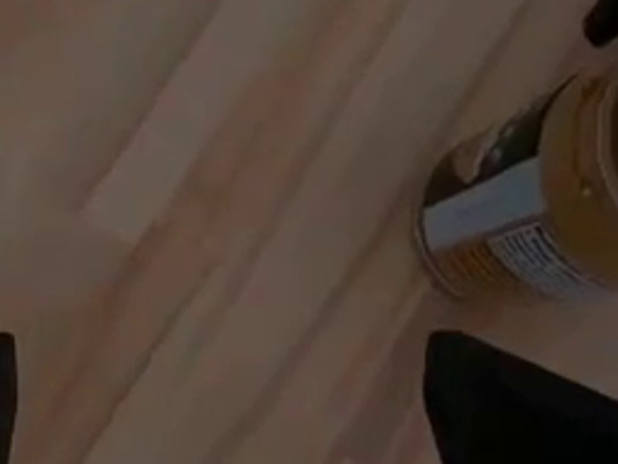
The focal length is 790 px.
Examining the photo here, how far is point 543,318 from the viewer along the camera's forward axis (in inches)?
11.70

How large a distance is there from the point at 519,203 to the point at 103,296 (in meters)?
0.133

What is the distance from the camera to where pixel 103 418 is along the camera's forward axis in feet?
0.837

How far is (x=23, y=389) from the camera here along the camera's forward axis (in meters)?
0.250

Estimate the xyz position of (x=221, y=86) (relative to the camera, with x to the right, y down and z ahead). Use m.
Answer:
(-0.032, -0.052, 0.280)

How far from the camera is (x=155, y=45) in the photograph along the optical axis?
10.87 inches

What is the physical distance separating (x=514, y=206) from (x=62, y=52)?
0.157 m

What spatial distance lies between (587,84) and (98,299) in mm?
158

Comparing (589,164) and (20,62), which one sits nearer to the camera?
(589,164)

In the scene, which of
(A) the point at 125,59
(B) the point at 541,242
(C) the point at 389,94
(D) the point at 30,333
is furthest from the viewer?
(C) the point at 389,94

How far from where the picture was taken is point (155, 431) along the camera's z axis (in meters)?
0.259

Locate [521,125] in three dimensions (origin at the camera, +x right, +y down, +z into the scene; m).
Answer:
(0.054, -0.028, 0.223)

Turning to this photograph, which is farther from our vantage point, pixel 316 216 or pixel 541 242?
pixel 316 216

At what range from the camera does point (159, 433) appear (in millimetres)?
259

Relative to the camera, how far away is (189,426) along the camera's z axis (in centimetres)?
26.2

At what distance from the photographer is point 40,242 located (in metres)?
0.257

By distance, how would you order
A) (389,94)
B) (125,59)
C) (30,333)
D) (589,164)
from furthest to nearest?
(389,94) → (125,59) → (30,333) → (589,164)

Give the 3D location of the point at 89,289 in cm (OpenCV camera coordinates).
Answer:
(-7.4, 1.9, 25.9)

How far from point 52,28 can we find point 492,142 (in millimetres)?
151

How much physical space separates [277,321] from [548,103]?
11.2 cm

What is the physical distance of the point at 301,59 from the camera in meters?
0.289

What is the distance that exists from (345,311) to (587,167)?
0.112 metres

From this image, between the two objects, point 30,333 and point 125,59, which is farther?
point 125,59
